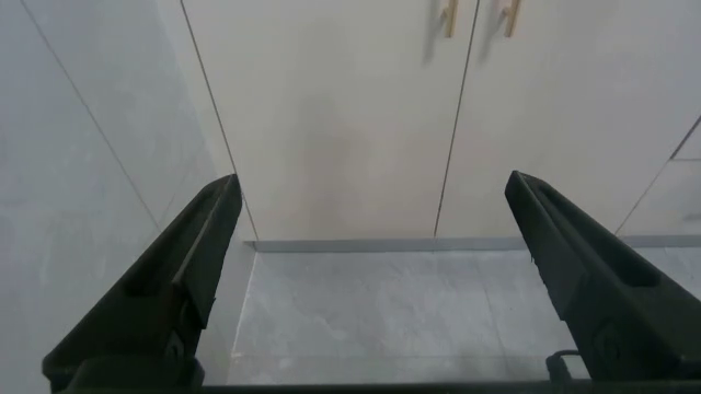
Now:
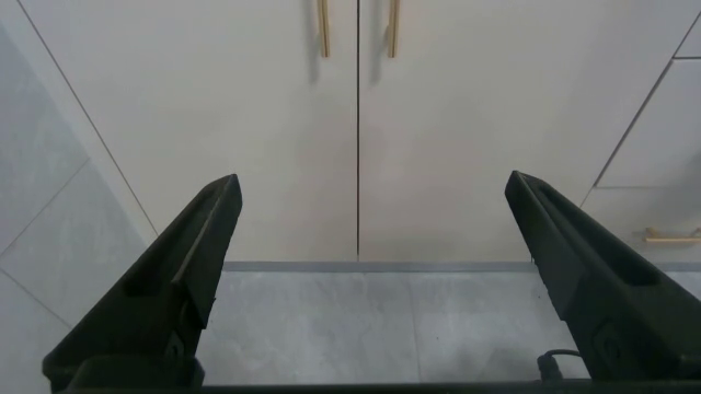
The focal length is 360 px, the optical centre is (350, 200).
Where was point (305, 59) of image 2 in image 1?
[427, 40]
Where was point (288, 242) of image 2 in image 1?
[374, 219]
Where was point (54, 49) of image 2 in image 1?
[205, 33]
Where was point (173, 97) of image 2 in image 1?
[300, 77]
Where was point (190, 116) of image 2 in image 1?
[311, 95]
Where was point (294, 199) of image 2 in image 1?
[388, 176]
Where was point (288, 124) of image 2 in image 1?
[399, 102]
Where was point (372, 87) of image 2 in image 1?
[482, 65]
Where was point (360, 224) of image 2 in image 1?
[444, 200]
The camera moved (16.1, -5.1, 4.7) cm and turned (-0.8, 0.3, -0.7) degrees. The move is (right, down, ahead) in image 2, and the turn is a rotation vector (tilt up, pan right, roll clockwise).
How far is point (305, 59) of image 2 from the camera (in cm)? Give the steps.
In image 1: (427, 40)
Lens distortion: small
Corrected for the turn = (427, 40) rotated by (0.8, -0.3, 0.7) degrees = (427, 35)
Disparity in x = 427 − 305 = 122 px
Pixels from centre = 427 − 350 = 77 px
Depth = (focal length × move right − pixels from centre × move ahead) ÷ disparity = (360 × 16.1 − 77 × 4.7) ÷ 122 = (5796 − 361.9) ÷ 122 = 5434.1 ÷ 122 = 44.5 cm
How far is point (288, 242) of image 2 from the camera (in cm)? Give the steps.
In image 1: (374, 219)
Lens distortion: small
Corrected for the turn = (374, 219) rotated by (0.8, -0.3, 0.7) degrees = (372, 214)
Disparity in x = 372 − 288 = 84 px
Pixels from centre = 372 − 350 = 22 px
Depth = (focal length × move right − pixels from centre × move ahead) ÷ disparity = (360 × 16.1 − 22 × 4.7) ÷ 84 = (5796 − 103.4) ÷ 84 = 5692.6 ÷ 84 = 67.8 cm
